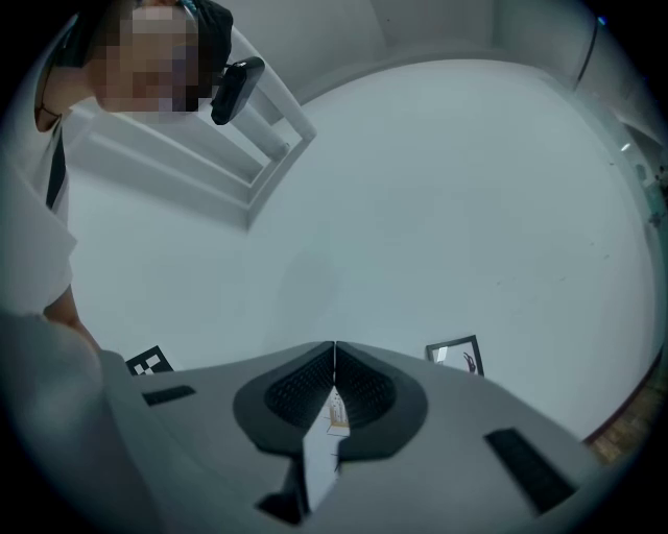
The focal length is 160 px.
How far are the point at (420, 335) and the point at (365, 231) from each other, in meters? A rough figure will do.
roughly 0.36 meters
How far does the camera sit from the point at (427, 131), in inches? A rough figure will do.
It's 19 inches away.
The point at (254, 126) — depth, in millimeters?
I'd estimate 592 millimeters.
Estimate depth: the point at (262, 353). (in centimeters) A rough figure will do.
Somewhere near 60 centimeters.
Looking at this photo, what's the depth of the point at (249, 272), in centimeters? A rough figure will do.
Maybe 71 centimeters.
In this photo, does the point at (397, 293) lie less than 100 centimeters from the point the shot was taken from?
Yes.
